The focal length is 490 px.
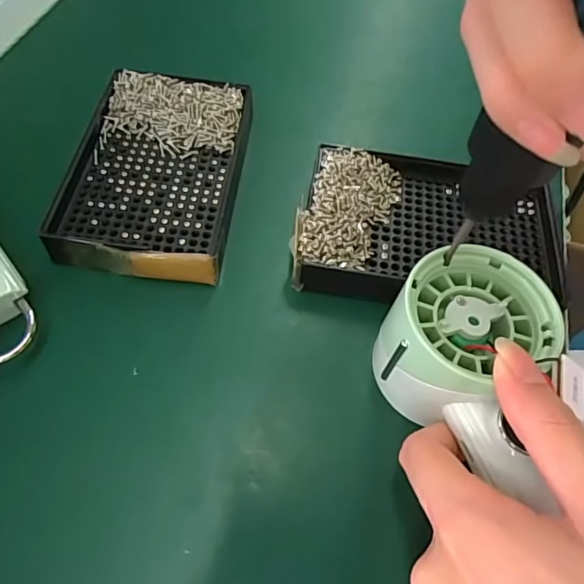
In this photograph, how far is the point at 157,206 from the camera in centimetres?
27.1

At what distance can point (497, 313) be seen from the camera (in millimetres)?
207

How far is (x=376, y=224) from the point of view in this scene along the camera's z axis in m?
0.274

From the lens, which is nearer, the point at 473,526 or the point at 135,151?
the point at 473,526

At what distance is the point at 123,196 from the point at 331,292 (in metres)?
0.128

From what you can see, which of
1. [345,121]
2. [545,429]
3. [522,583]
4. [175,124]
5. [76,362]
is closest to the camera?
[522,583]

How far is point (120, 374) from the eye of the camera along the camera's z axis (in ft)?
0.799

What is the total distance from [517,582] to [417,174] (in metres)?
0.223

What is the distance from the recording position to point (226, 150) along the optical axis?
0.295 m

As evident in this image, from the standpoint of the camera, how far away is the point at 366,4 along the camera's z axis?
421 mm

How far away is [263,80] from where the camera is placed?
355 mm

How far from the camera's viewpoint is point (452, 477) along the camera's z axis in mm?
165

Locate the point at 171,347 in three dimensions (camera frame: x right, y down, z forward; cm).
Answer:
(-6.3, 2.9, 25.4)

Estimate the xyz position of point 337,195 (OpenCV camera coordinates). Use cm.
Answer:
(2.5, -5.3, 26.6)

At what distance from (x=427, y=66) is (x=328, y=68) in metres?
0.077

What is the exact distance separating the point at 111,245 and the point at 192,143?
8.9cm

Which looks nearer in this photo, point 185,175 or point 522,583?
point 522,583

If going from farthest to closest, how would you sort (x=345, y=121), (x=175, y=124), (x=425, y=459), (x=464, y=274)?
(x=345, y=121) > (x=175, y=124) > (x=464, y=274) > (x=425, y=459)

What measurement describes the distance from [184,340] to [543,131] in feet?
0.621

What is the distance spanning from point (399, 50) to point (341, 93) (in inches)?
2.87

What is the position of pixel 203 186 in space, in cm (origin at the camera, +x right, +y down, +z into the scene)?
(-5.1, -6.1, 28.1)

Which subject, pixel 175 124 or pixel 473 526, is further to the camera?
pixel 175 124

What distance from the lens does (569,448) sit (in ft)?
0.500
